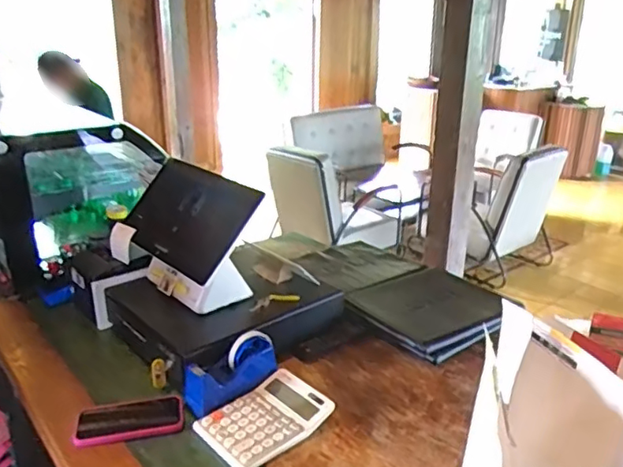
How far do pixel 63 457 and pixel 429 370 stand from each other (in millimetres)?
637

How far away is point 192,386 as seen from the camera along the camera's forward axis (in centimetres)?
92.9

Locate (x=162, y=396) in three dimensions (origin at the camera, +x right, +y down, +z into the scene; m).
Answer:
(-0.259, 0.282, 0.983)

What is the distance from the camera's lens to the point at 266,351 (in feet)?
3.255

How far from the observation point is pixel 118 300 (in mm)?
1195

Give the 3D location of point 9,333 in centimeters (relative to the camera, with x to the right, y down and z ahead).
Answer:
(-67.7, 22.4, 127.4)

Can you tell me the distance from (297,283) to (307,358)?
17.9cm

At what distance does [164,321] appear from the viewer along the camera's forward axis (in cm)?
112.4

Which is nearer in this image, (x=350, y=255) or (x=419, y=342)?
(x=419, y=342)

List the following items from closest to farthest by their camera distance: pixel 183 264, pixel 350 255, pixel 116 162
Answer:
pixel 183 264
pixel 350 255
pixel 116 162

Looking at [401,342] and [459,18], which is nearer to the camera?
[401,342]

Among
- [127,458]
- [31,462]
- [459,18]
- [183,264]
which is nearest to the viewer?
[127,458]

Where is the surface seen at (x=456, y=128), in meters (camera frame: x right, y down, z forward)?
(0.573, -0.415, 2.239)

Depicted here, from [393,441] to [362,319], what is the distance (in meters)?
0.295

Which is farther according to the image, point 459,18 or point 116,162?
point 116,162

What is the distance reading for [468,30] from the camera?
7.092ft

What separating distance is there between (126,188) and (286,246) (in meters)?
0.572

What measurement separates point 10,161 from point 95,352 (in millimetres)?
773

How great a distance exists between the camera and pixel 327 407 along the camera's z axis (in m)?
0.915

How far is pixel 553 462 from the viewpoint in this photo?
645 millimetres

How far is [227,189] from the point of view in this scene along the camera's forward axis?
107.3cm

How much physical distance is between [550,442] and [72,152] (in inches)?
72.59

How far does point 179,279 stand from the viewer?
1.120 meters
